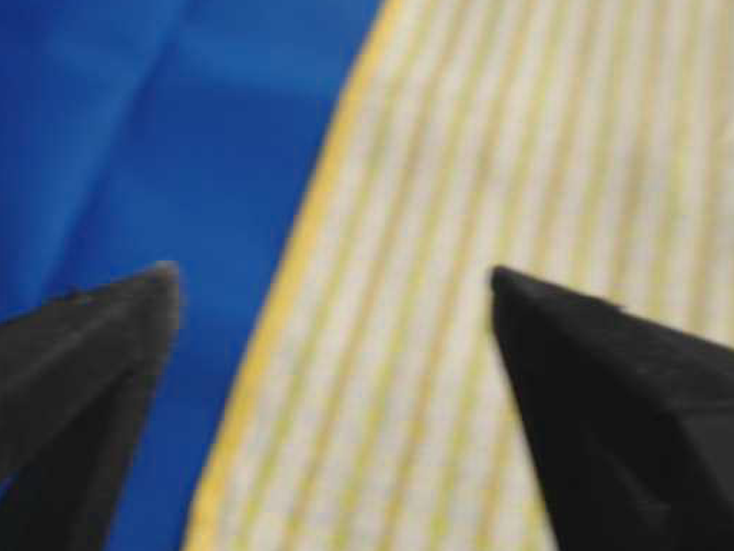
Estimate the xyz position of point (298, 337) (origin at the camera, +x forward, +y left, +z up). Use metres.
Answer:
(0.300, 0.023, -0.020)

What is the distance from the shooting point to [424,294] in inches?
12.13

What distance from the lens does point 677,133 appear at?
0.340m

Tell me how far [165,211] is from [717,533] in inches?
10.29

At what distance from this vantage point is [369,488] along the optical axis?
0.900 ft

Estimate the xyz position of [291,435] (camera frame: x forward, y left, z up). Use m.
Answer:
(0.282, 0.023, -0.050)

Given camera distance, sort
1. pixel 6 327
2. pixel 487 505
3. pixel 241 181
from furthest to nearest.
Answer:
1. pixel 241 181
2. pixel 487 505
3. pixel 6 327

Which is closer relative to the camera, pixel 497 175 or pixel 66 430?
pixel 66 430

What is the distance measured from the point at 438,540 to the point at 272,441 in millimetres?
58

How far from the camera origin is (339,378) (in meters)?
0.293

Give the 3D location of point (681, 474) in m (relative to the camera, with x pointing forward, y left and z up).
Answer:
(0.092, -0.031, -0.020)

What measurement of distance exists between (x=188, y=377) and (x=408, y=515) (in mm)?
82

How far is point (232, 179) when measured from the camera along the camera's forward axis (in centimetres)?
33.3

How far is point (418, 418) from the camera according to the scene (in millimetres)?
286

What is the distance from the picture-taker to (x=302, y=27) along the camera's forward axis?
1.224ft

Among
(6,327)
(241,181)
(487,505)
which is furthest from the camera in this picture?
(241,181)

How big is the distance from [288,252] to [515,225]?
0.080 meters

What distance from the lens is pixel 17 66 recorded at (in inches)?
13.79

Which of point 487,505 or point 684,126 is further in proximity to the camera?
point 684,126

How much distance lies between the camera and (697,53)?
0.363 meters

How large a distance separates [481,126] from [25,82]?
0.177m

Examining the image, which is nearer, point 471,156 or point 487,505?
point 487,505

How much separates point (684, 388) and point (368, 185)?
0.237 m
